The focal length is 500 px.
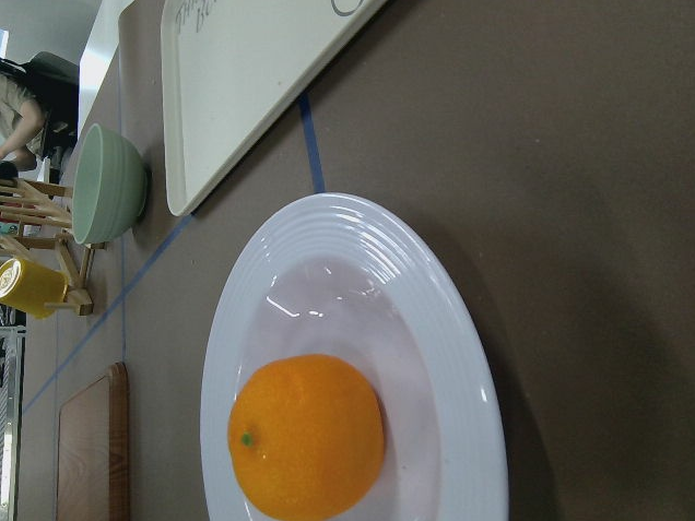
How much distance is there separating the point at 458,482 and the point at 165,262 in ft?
1.341

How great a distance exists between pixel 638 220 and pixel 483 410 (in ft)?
0.258

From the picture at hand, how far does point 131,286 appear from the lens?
58.7 centimetres

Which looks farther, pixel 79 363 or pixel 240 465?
pixel 79 363

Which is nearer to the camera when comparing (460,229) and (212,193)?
(460,229)

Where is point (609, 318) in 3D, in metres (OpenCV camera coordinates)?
(0.086, 0.019, 0.166)

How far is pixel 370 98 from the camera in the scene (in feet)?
0.896

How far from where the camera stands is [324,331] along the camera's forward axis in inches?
10.58

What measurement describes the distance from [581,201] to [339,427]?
13.0 cm

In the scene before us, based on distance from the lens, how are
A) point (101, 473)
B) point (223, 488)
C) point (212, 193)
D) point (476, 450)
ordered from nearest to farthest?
point (476, 450) < point (223, 488) < point (212, 193) < point (101, 473)

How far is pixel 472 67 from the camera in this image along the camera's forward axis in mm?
220

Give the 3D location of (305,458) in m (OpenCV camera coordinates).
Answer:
(-0.017, 0.080, 0.203)

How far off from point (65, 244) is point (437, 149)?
0.883 metres

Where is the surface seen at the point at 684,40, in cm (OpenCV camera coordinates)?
(10.5, -6.9, 15.6)

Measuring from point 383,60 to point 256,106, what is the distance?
13.4 cm

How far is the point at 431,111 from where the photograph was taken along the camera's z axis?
0.237 meters

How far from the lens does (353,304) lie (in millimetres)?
248

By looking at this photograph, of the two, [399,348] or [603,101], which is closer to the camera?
[603,101]

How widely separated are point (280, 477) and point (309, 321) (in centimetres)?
8.9

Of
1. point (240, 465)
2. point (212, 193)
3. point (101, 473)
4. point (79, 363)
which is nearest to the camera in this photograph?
point (240, 465)

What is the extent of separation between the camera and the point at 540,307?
0.185 meters

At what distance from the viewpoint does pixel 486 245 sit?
0.206 m

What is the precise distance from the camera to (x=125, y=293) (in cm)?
60.4
